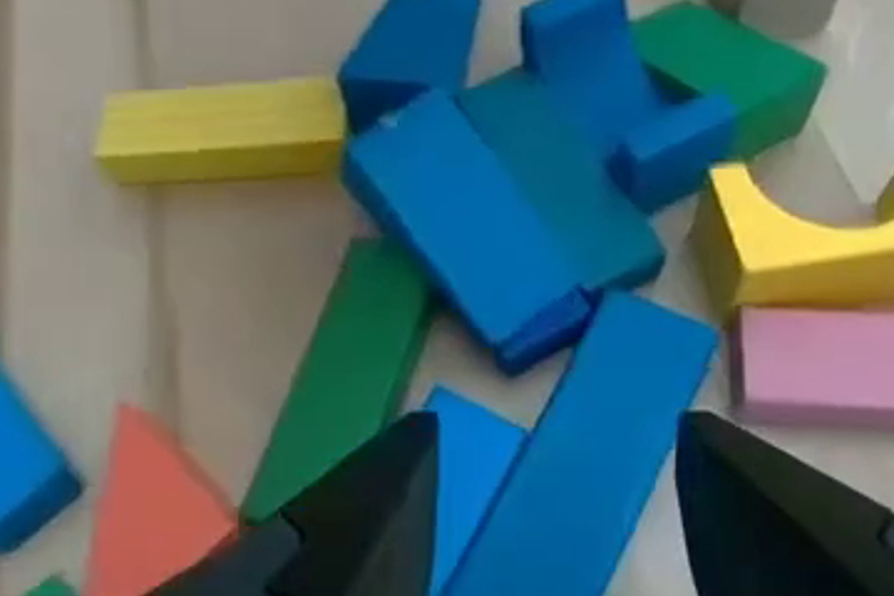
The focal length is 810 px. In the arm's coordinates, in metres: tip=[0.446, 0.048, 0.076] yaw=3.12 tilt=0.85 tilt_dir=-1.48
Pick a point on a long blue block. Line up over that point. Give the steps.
Long blue block: pixel (569, 483)
Going straight down, the gripper lands at: (581, 546)
Error right in the picture ≈ -0.001 m
Error up in the picture ≈ 0.014 m
Picture right, in the arm's axes = (cos(yaw), sin(yaw)) = (cos(3.12), sin(3.12)) = (-1.000, 0.022)
Picture up, in the arm's axes = (-sin(yaw), cos(yaw)) = (-0.022, -1.000)
Move = error right × picture right + error up × picture up = -0.001 × (-1.000, 0.022) + 0.014 × (-0.022, -1.000) = (0.001, -0.014) m
Target = tip + move = (0.446, 0.048) + (0.001, -0.014) = (0.447, 0.034) m
Distance to move = √(0.001² + (-0.014)²) = 0.014 m
Lined up before the move (within 0.02 m)? 0.014 < 0.02, so yes
